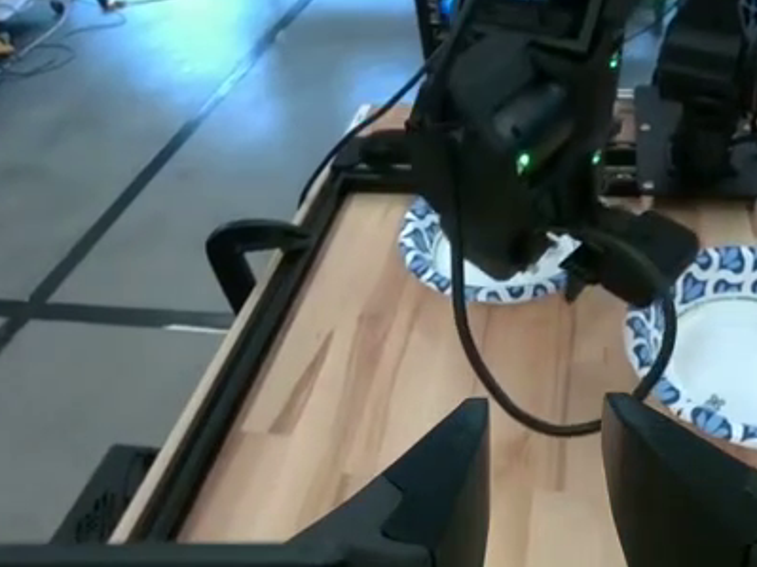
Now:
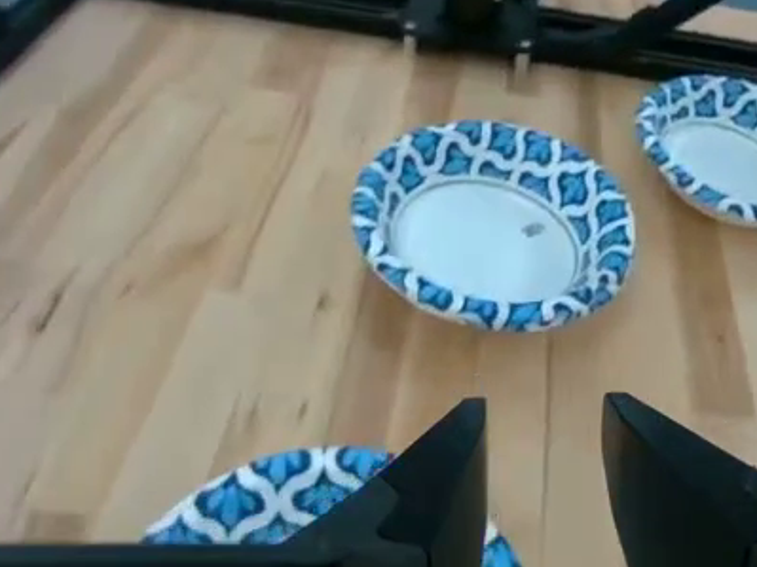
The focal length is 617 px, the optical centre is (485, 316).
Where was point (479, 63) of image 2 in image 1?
[716, 210]
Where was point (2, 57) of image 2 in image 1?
[303, 270]
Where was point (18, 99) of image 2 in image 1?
[321, 308]
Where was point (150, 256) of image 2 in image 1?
hidden
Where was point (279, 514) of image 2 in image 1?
out of view
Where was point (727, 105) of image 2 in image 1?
out of view
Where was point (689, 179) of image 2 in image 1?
out of view
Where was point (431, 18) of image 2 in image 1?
[662, 172]
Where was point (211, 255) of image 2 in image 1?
[528, 453]
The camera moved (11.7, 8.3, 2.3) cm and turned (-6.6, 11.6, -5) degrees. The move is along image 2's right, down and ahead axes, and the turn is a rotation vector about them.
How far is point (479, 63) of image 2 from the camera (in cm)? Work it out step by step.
Same point in image 1: (716, 210)
Lens distortion: small
With the camera's turn undone = (716, 210) rotated by (6.6, -11.6, 5) degrees = (597, 158)
Disparity in x = 597 - 479 = 118 px
Pixels from centre = 597 - 485 = 112 px
Depth = (focal length * move right - pixels from centre * move ahead) / disparity = (617 * 11.7 - 112 * 2.3) / 118 = (7218.9 - 257.6) / 118 = 6961.3 / 118 = 59.0 cm
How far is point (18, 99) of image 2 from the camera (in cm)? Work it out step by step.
Same point in image 1: (321, 308)
Lens distortion: too large to triangulate
Estimated depth ~ 46.8 cm
